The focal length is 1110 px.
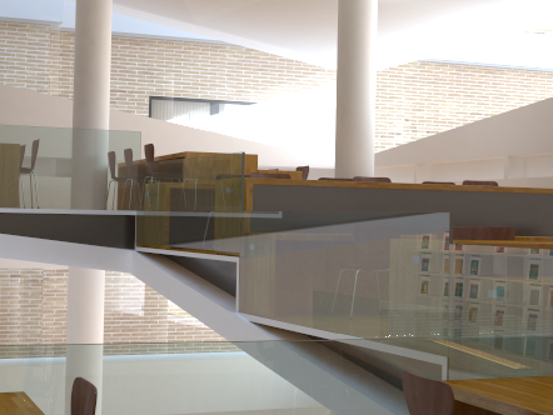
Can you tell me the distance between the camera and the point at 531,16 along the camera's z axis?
39.7 feet

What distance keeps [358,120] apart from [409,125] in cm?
309

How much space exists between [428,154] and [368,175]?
92.4 inches

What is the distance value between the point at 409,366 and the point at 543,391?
585 millimetres

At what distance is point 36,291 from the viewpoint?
49.5 feet

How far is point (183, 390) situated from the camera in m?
4.39

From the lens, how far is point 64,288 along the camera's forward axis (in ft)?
50.0

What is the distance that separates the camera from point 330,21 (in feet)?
45.8

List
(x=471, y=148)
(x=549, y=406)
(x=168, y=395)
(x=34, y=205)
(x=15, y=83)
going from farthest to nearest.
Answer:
(x=15, y=83) > (x=471, y=148) > (x=34, y=205) > (x=168, y=395) > (x=549, y=406)

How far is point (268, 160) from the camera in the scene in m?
16.0

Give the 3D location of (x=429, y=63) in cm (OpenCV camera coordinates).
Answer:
(199, -188, 1430)

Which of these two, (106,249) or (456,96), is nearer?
(106,249)

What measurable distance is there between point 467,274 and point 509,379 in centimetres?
112

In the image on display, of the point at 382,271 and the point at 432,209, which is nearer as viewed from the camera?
the point at 382,271

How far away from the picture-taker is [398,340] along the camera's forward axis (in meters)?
4.63

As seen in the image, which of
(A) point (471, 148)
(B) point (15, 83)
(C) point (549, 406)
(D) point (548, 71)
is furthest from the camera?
(B) point (15, 83)

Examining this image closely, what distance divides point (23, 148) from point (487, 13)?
5.39 meters

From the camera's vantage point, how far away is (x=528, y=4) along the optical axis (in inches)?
463

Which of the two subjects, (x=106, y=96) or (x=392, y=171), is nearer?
(x=106, y=96)

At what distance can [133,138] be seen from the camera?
424 inches

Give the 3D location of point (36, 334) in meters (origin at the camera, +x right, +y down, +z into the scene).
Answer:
(-3.20, 1.70, 15.10)

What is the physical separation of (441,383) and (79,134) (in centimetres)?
720

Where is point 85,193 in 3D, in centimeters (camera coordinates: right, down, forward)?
(-180, -14, 1061)
